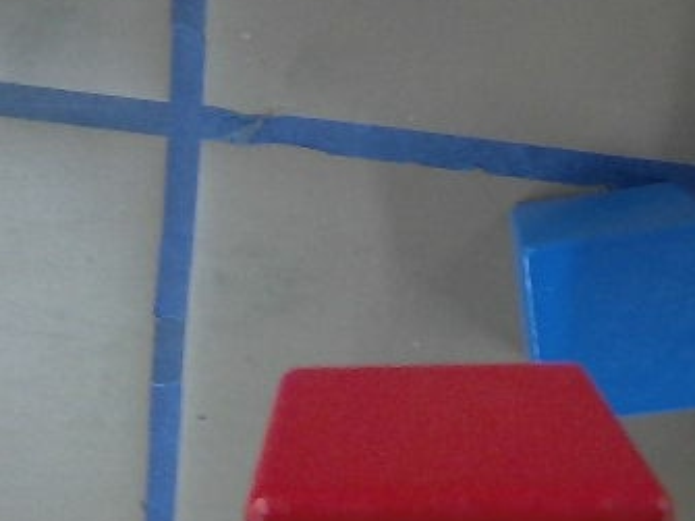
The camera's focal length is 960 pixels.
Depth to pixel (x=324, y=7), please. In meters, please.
0.274 meters
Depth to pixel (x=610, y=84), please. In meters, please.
0.272 meters
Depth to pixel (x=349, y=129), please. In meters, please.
0.282 meters
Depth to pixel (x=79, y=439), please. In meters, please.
0.316 meters
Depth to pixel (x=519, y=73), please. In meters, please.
0.274 meters
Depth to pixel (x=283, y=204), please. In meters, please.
0.290 meters
